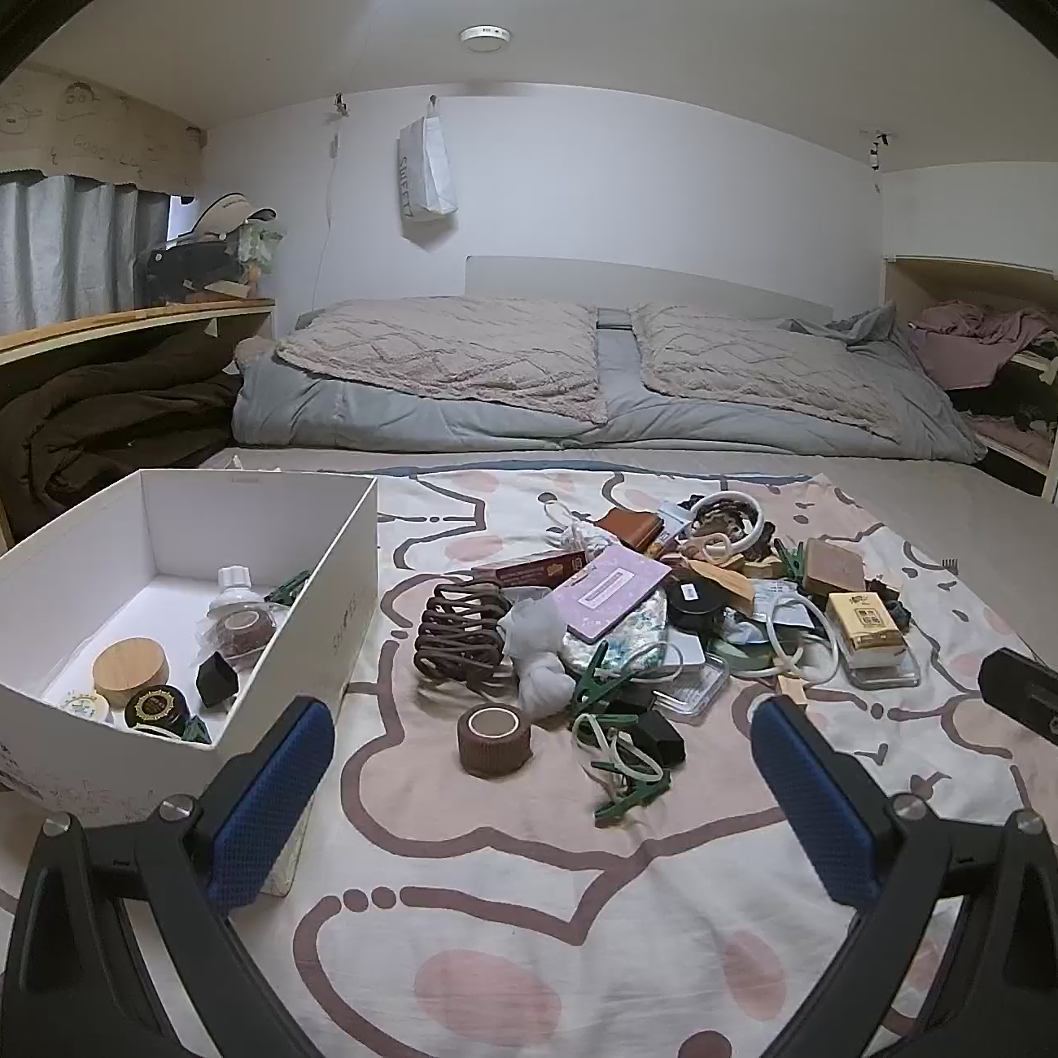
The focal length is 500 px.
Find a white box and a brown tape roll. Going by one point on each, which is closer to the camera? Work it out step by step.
White box: at (133, 560), depth: about 37.1 cm
Brown tape roll: at (491, 732), depth: about 27.5 cm
Compare the depths: 27.5 < 37.1
Closer to the camera: brown tape roll
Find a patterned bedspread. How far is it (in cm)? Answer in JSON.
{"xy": [454, 912], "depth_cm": 18.6}
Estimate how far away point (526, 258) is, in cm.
117.4
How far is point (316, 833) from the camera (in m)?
0.216
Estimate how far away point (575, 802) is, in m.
0.251
